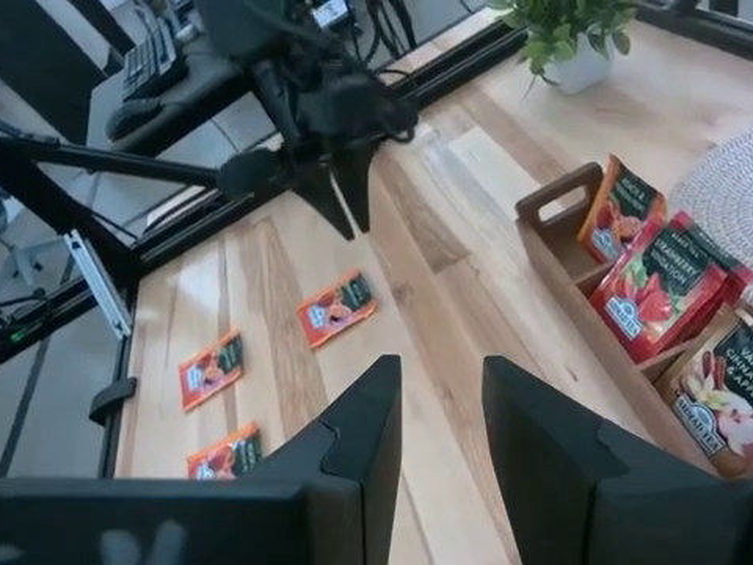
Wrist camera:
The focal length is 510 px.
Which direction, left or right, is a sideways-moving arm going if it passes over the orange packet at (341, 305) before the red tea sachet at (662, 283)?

right

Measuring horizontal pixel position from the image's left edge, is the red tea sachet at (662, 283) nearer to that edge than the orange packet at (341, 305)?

no

